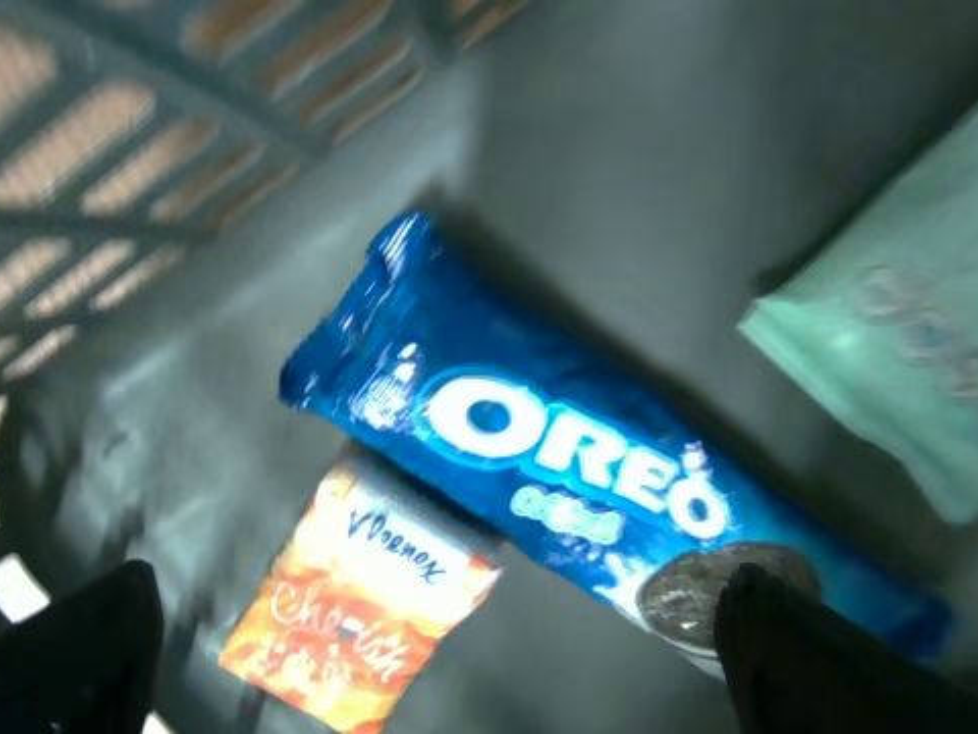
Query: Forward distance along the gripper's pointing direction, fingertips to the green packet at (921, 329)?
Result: Roughly 8.0 cm
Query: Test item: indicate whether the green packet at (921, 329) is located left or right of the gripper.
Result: Right
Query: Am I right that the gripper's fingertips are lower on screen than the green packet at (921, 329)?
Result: Yes
